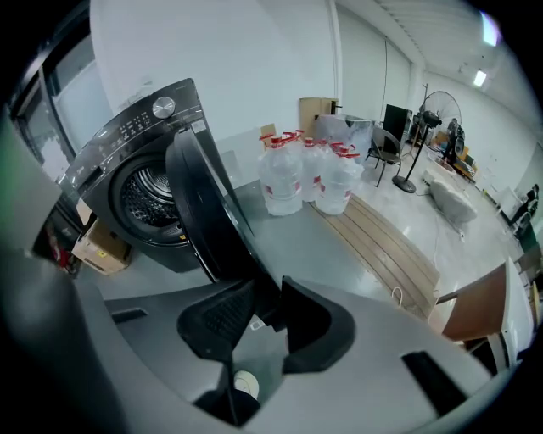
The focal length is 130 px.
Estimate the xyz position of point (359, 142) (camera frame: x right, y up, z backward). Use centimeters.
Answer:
(94.6, 76.9, -113.0)

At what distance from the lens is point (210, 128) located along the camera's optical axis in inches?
38.70

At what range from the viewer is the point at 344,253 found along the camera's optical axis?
2.254 feet

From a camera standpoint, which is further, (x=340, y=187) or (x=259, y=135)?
(x=259, y=135)

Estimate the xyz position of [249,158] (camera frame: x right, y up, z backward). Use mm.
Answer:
(-219, 507, -1127)

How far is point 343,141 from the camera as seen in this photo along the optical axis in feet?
3.64

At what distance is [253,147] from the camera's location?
1.07 m

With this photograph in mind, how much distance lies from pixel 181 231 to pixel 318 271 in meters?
0.74

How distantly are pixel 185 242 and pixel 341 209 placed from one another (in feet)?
3.46

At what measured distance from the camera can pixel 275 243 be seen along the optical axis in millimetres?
783

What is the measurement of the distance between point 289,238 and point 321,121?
1382 mm

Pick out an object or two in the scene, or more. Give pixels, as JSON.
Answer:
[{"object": "dark front-loading washing machine", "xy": [127, 147]}]

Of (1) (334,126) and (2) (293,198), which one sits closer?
(2) (293,198)

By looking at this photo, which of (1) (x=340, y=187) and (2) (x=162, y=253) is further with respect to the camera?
(1) (x=340, y=187)

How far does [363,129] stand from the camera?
1.02 m

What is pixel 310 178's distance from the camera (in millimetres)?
929

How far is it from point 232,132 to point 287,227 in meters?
1.03

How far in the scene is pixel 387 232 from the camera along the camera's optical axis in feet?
2.63
